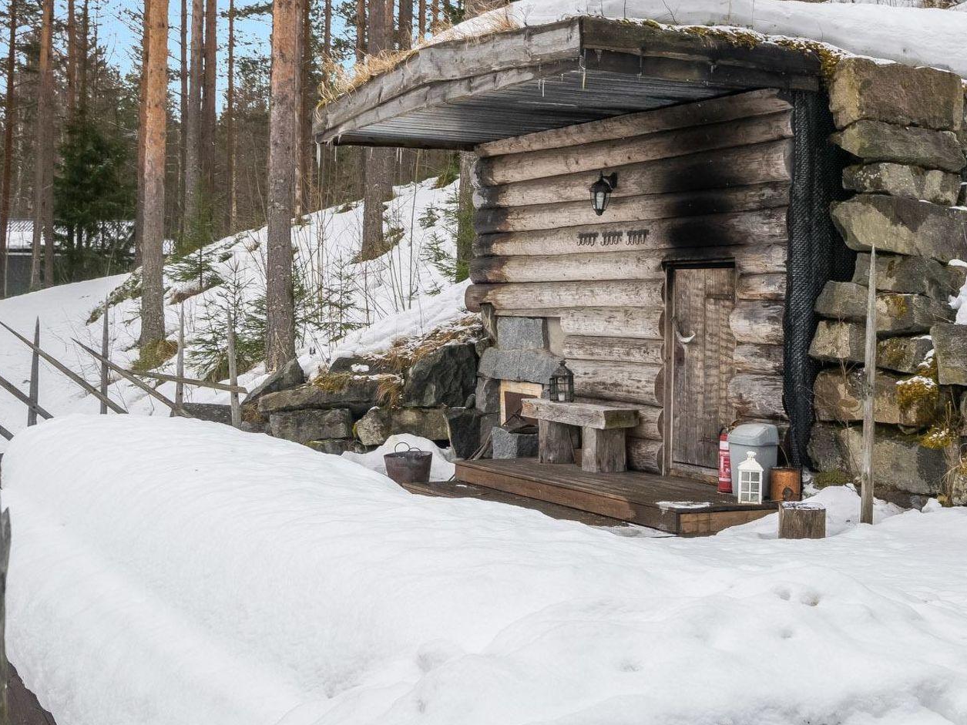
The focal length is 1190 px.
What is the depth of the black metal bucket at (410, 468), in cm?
886.7
